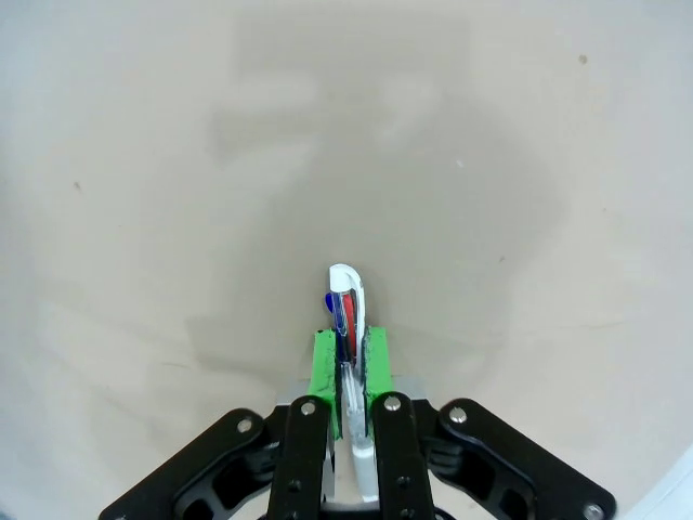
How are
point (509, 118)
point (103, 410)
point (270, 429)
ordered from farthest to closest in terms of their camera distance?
1. point (103, 410)
2. point (509, 118)
3. point (270, 429)

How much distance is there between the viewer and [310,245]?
13.5cm

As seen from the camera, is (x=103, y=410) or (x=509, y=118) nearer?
(x=509, y=118)

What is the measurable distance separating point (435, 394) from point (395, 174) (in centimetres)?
9.8

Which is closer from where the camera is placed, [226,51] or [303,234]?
[226,51]

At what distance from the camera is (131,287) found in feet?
0.451

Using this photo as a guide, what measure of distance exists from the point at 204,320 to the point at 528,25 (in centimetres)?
16.1

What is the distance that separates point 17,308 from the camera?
5.45 inches

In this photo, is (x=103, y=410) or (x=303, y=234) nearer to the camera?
(x=303, y=234)

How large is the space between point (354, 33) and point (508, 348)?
0.137 metres

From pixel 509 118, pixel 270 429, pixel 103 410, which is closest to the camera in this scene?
pixel 270 429

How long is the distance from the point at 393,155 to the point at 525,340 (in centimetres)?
9.9

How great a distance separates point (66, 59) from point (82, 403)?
0.531 feet

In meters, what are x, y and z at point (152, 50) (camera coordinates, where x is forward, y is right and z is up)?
(0.104, -0.064, 0.072)

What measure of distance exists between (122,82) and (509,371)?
193mm

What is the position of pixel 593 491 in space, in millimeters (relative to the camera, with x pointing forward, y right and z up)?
(66, 56, -51)

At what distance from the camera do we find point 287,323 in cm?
14.7

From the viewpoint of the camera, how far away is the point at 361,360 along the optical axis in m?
0.139

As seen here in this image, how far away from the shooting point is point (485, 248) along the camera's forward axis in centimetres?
13.8

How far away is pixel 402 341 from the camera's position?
0.153 m

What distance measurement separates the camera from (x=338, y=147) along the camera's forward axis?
0.122 meters

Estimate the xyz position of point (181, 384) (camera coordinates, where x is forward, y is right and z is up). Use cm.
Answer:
(15.7, -7.3, -5.1)

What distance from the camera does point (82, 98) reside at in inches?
4.22
